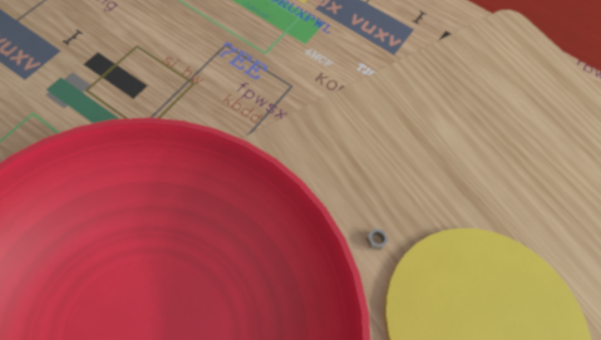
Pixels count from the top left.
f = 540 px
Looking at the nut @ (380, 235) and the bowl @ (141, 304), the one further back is the nut.
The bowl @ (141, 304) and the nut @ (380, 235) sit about 13 cm from each other.
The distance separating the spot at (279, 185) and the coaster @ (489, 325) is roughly 13 cm.
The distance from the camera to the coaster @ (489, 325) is 27 cm.
